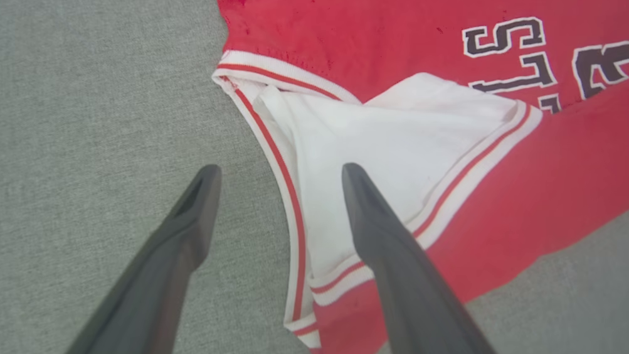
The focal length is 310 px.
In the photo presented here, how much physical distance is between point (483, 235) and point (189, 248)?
161 mm

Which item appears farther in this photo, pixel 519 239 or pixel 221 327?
pixel 519 239

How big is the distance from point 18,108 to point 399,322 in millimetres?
232

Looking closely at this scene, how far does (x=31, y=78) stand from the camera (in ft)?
0.56

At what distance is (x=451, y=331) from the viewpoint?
60mm

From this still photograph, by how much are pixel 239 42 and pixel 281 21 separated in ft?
0.12

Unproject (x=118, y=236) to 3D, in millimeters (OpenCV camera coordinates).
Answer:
(-105, 32, 160)

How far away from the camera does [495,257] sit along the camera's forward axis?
0.18m

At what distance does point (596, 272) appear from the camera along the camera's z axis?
0.20 metres

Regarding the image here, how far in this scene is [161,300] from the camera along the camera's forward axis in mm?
65

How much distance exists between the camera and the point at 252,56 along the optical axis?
0.569 ft

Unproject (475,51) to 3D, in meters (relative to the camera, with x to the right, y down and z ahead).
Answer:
(0.111, -0.086, 0.209)

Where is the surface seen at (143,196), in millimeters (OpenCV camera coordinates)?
(-94, 11, 165)

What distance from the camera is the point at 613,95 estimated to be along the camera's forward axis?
217 millimetres

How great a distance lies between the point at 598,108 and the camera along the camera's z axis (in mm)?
211

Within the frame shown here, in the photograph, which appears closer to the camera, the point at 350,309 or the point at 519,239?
the point at 350,309

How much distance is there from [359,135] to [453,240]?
0.08m

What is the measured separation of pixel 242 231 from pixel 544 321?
0.616ft

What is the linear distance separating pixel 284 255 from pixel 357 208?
0.09 m

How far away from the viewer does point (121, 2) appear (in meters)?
0.19

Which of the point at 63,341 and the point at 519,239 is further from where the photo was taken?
the point at 519,239
